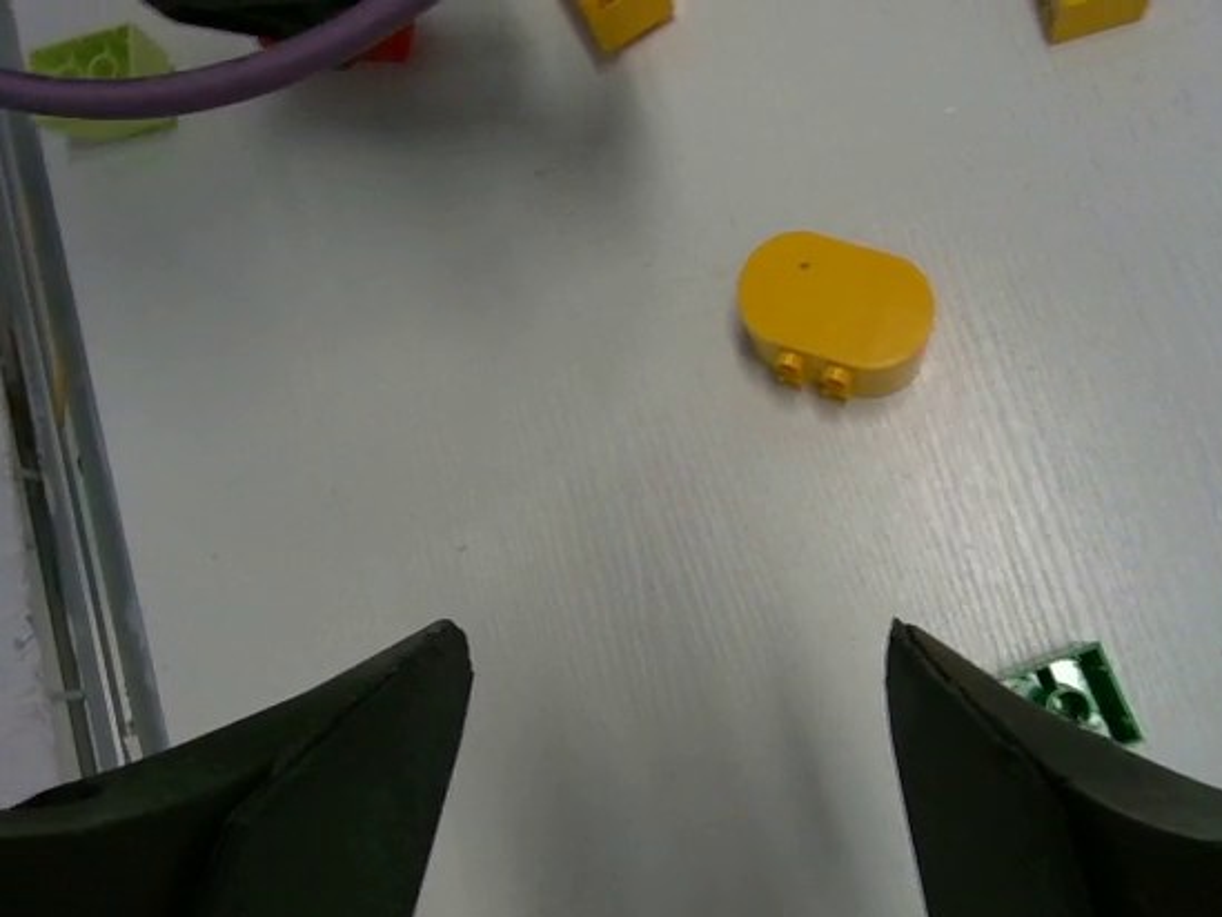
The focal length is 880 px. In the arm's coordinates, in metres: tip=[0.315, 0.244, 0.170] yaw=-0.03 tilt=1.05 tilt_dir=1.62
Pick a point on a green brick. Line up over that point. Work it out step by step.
Green brick: pixel (121, 50)
Spot straight below the gripper: (750, 665)
Error right in the image ~ -0.252 m
Error up in the image ~ 0.241 m
Image right, in the arm's axes = (cos(yaw), sin(yaw)) = (cos(-0.03), sin(-0.03)) = (1.000, -0.030)
Image up, in the arm's axes = (-sin(yaw), cos(yaw)) = (0.030, 1.000)
Move = error right * image right + error up * image up = -0.252 * (1.000, -0.030) + 0.241 * (0.030, 1.000) = (-0.245, 0.249) m
New position = tip + move = (0.315, 0.244) + (-0.245, 0.249) = (0.070, 0.493) m
Distance to move = sqrt((-0.245)**2 + 0.249**2) = 0.349 m
Already lined up (within 0.02 m)? 0.349 >= 0.02, so no
